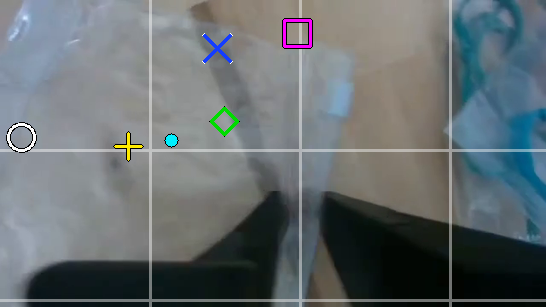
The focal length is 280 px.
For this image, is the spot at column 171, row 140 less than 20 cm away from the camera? yep
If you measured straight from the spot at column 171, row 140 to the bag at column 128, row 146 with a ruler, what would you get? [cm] about 1.7 cm
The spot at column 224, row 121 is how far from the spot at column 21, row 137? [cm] about 8.1 cm
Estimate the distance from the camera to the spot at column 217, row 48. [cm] about 11.6 cm
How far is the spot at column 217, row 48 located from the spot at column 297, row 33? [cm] about 3.5 cm
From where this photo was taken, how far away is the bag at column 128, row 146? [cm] about 10.9 cm
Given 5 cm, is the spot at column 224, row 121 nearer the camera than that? nope
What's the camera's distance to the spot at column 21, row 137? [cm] about 10.9 cm
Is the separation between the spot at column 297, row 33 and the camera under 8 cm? nope
